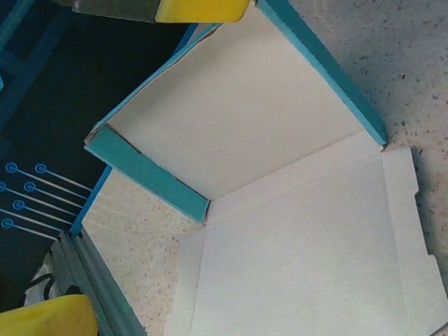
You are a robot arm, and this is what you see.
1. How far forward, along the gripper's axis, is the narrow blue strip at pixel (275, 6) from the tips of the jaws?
14.9 centimeters
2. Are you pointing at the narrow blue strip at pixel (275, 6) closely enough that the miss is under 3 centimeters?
no
